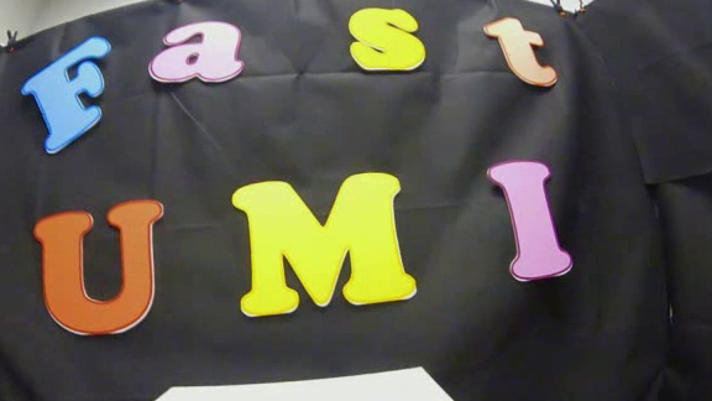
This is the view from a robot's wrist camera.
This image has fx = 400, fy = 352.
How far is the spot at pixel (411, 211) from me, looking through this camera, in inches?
31.7
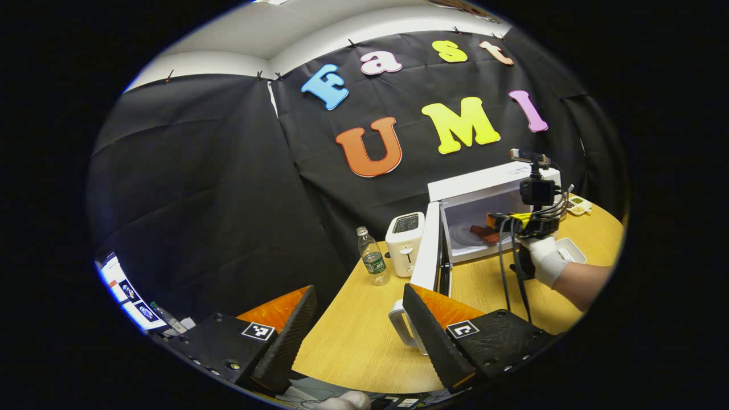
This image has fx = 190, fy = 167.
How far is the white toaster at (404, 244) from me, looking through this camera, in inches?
18.9
